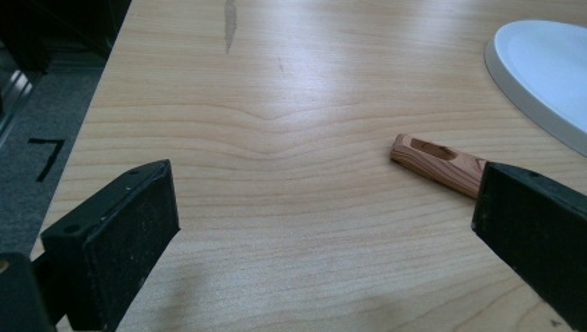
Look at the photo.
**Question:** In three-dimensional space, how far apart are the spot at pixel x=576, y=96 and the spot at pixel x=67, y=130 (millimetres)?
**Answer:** Approximately 1257 mm

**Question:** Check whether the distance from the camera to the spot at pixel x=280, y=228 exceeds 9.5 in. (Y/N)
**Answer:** N

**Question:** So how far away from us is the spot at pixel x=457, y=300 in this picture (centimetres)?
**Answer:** Approximately 11.3 cm

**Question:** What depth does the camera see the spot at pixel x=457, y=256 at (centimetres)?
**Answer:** Approximately 12.5 cm

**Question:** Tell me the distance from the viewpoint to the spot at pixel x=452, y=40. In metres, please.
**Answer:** Approximately 0.259 m

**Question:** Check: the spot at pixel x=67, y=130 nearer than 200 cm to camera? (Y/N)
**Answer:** Y

